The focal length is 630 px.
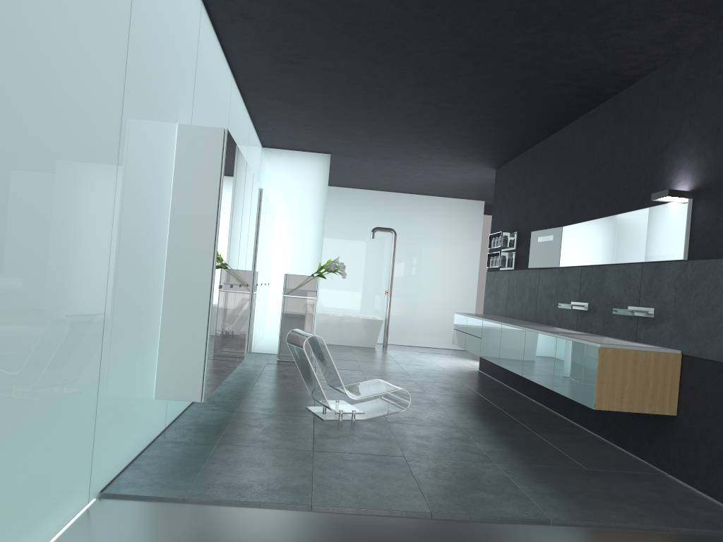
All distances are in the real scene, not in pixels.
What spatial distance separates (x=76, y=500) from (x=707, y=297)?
15.7 ft

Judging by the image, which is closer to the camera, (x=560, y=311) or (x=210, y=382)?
(x=210, y=382)

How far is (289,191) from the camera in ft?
37.8

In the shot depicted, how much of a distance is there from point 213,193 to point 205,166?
0.22m

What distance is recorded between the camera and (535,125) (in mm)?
8538

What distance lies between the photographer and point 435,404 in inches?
308

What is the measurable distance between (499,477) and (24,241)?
149 inches

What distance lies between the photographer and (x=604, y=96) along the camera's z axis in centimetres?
712

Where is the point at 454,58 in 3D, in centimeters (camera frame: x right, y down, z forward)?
(95, -230, 638)

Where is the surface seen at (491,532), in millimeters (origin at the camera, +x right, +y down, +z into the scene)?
(786, 1504, 3798)

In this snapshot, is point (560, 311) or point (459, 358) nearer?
point (560, 311)

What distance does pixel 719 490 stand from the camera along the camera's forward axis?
4742mm

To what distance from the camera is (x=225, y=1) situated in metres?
5.50

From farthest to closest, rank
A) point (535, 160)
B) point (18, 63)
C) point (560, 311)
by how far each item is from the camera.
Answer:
point (535, 160) → point (560, 311) → point (18, 63)

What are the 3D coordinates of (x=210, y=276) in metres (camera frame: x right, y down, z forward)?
(-1.21, -0.06, 5.04)

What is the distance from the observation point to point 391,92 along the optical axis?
7.63 meters

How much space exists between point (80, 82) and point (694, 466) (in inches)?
203

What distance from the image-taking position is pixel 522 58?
6201 mm

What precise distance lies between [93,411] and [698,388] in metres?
4.54

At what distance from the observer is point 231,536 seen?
134 inches

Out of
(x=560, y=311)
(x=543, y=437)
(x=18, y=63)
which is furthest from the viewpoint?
(x=560, y=311)

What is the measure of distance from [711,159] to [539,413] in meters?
3.78

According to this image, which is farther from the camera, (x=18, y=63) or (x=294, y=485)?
(x=294, y=485)
